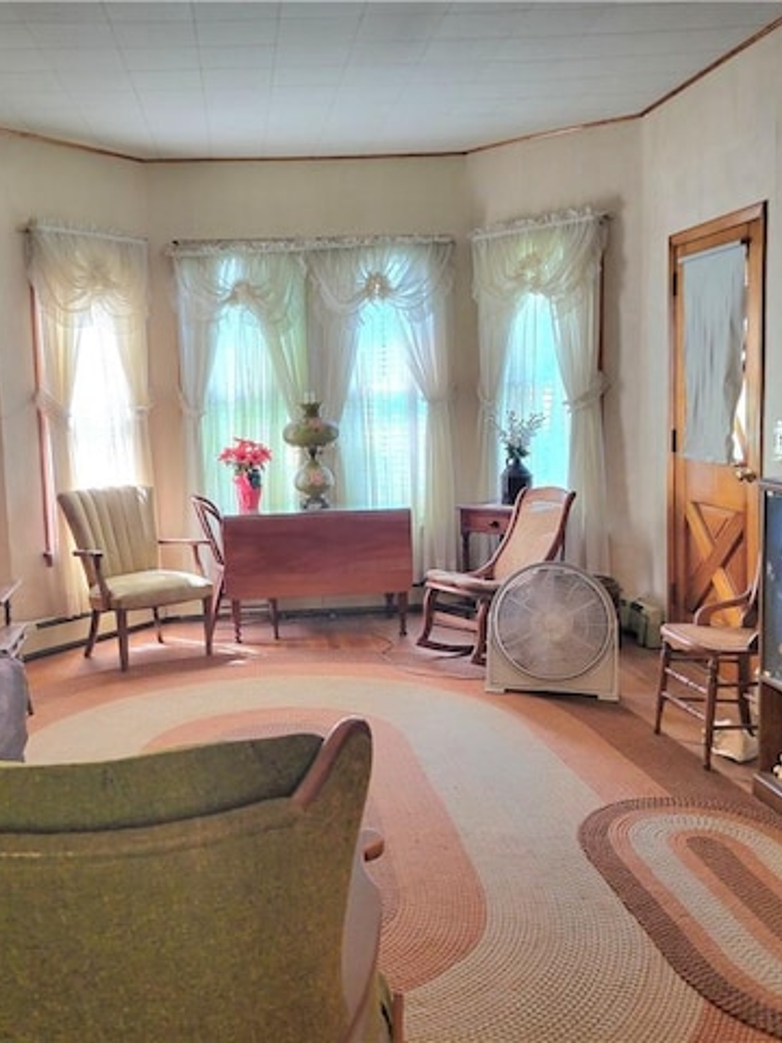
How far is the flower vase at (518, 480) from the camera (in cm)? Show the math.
Opposite edges: (513, 455), (513, 505)
Actual size ≈ 27.8 cm
Size in the image = 505 - 455 = 50 px
Focal length ≈ 960 px
Distance = focal length · actual size / size in the image = 960 · 27.8 / 50 = 533.8 cm
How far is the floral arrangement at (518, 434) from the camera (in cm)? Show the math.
Opposite edges: (496, 423), (545, 423)
Actual size ≈ 27.2 cm
Size in the image = 545 - 496 = 49 px
Distance = focal length · actual size / size in the image = 960 · 27.2 / 49 = 532.9 cm
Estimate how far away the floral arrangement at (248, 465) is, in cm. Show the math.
Opposite edges: (221, 451), (266, 468)
Actual size ≈ 27.1 cm
Size in the image = √((266 - 221)² + (468 - 451)²) = 48 px
Distance = focal length · actual size / size in the image = 960 · 27.1 / 48 = 542.0 cm
